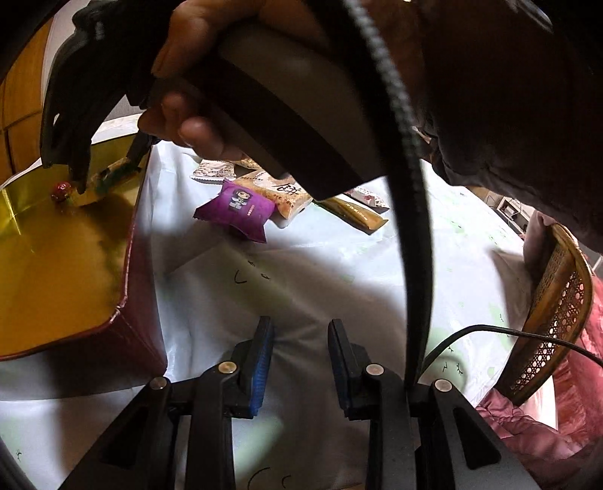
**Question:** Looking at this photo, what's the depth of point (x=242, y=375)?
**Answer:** 7.4 cm.

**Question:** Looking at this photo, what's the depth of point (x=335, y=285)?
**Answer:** 16.6 cm.

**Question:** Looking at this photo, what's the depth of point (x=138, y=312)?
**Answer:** 7.3 cm.

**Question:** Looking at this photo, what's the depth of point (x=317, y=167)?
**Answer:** 6.6 cm.

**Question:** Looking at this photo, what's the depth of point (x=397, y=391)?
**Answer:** 6.4 cm.

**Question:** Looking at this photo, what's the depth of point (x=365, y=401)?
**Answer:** 6.6 cm.

